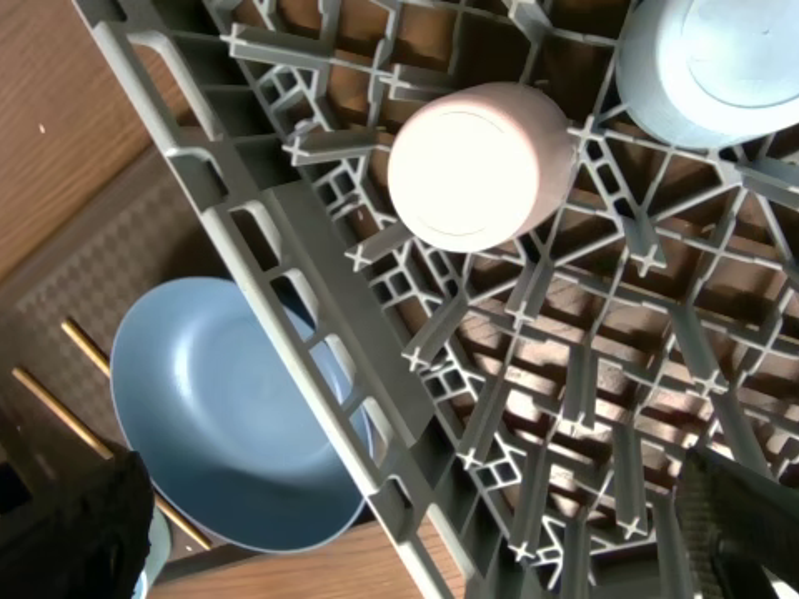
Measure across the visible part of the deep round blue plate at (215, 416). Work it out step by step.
Real span ≈ 19.8 cm
Opposite edges: (143, 299), (292, 549)
Apparent span = sqrt((292 - 143)^2 + (549 - 299)^2) = 291 px
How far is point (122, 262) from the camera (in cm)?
40.7
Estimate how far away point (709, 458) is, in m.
0.088
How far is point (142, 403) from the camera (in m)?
0.396
